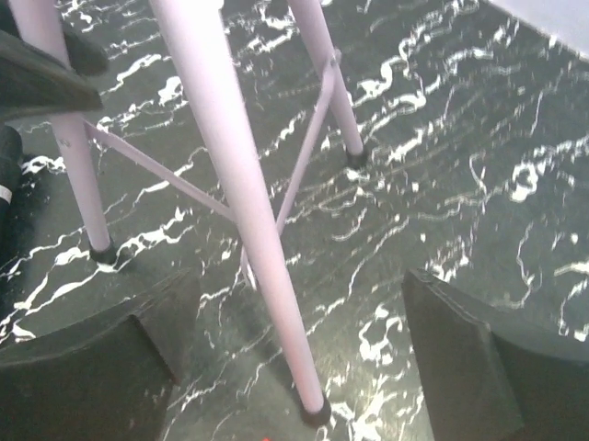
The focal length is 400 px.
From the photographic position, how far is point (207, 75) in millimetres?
98

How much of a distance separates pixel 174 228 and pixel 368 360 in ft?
0.62

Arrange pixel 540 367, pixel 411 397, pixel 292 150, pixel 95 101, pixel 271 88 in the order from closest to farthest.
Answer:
pixel 540 367 < pixel 95 101 < pixel 411 397 < pixel 292 150 < pixel 271 88

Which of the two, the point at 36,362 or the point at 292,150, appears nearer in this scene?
the point at 36,362

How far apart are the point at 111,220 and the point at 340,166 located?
0.672ft

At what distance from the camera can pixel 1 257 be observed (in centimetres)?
33.4

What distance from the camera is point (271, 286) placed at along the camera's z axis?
0.511ft

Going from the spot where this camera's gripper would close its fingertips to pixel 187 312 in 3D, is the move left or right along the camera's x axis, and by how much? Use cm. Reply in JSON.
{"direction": "left", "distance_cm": 3.8}

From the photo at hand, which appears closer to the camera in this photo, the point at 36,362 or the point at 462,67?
the point at 36,362

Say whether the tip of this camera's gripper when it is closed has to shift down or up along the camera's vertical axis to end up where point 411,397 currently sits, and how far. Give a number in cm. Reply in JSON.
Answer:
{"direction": "down", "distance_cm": 10.3}

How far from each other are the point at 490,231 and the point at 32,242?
38.5 centimetres

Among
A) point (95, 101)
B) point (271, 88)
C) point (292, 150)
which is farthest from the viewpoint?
point (271, 88)

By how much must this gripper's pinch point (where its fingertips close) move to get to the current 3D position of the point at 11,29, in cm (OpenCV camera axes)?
(-10.8, -9.2, 0.3)

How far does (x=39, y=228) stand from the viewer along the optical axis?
345 millimetres

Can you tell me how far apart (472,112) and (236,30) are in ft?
0.88

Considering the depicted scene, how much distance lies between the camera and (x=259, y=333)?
29.8 cm

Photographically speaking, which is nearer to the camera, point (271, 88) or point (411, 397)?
point (411, 397)

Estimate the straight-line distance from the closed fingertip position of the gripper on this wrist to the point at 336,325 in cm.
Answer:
16.3

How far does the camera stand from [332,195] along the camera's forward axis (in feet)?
1.14

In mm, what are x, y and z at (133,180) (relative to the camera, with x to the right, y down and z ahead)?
(-144, -36, 363)

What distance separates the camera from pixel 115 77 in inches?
16.60

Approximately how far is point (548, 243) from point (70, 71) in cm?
34.7

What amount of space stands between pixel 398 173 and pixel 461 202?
6.0cm

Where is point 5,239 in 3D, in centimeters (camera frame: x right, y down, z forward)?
(-24.4, 1.6, 34.2)

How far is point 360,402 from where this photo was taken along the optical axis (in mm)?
273

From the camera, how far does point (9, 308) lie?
1.032ft

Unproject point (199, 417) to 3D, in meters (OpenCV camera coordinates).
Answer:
(-0.065, 0.136, 0.274)
